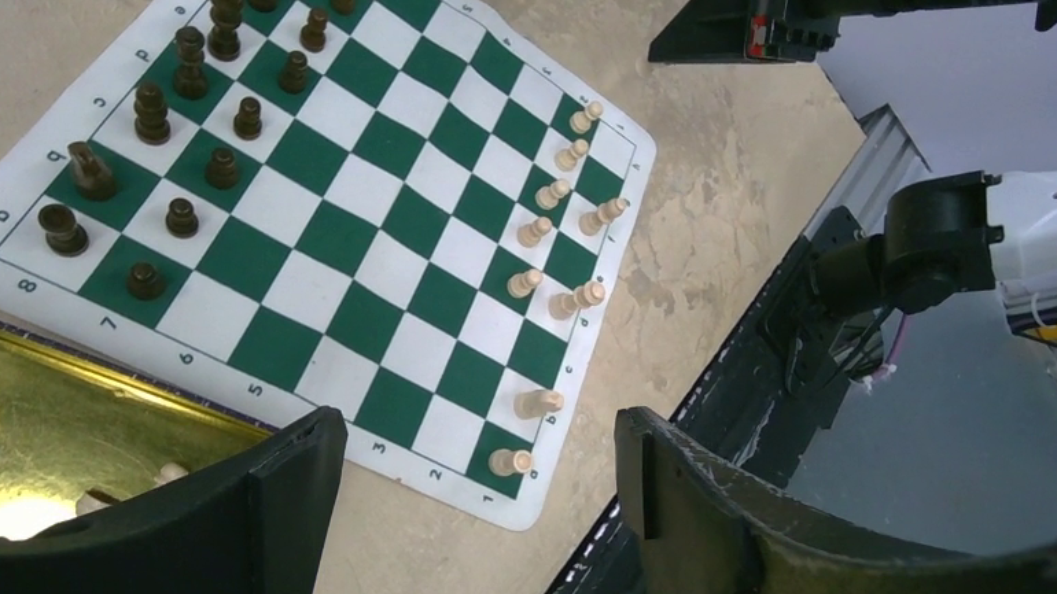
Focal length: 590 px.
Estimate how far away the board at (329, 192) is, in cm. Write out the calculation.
Real size ≈ 33.6 cm
Opposite edges: (75, 82), (603, 312)
Size in the image = sqrt((603 - 75)^2 + (312 - 82)^2) = 576 px
Distance = focal length * real size / size in the image = 590 * 33.6 / 576 = 34.4 cm
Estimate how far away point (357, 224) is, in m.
0.352
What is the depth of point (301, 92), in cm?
35.5
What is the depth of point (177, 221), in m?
0.292
